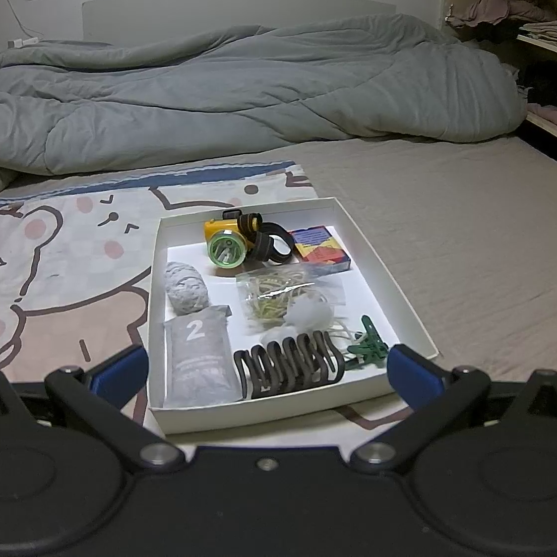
Would someone who claims the green clip lies left of the image centre be mistaken? Yes.
If the wrist turned the camera toward the green clip, would it be turning left or right? Right.
A card covers exactly one half of the image, left or right. Which half must it be if the part of the shallow white box located at (402, 304) is hidden? Right.
Viewed in portrait after an anticlockwise quarter-turn, does the grey wad lie toward the bottom or top? Bottom.
